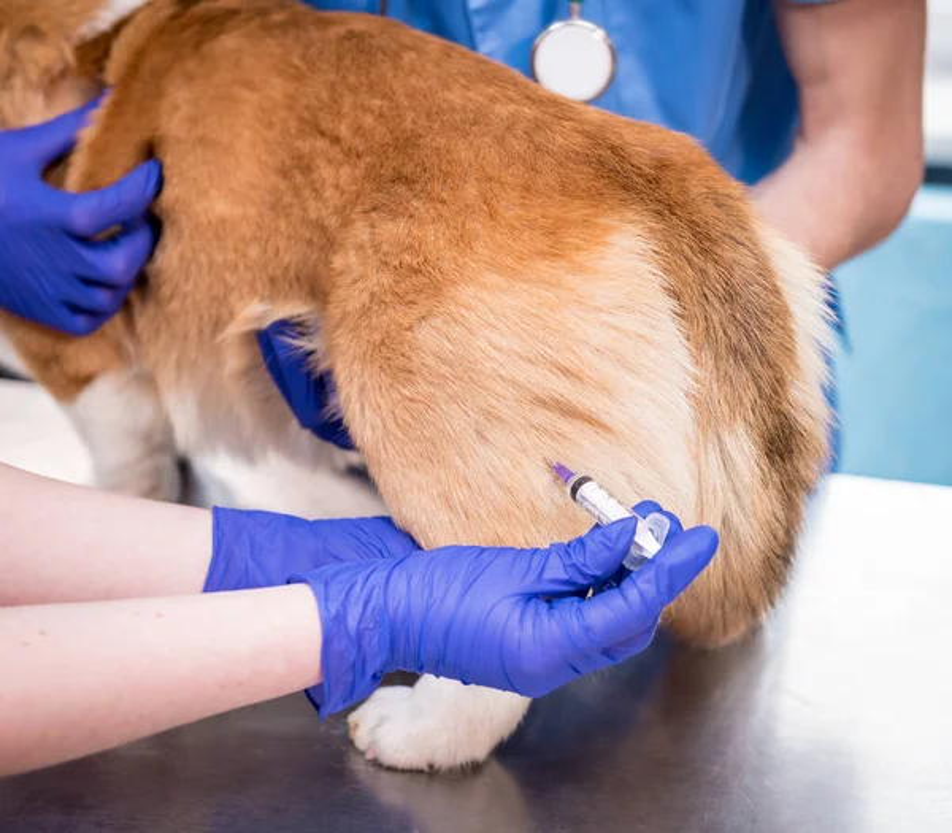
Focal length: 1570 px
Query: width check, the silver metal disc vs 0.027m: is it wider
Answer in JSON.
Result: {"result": true}
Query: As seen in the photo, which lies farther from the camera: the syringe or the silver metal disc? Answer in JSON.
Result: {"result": "silver metal disc"}
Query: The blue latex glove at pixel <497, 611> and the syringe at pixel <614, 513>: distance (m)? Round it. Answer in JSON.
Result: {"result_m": 0.08}
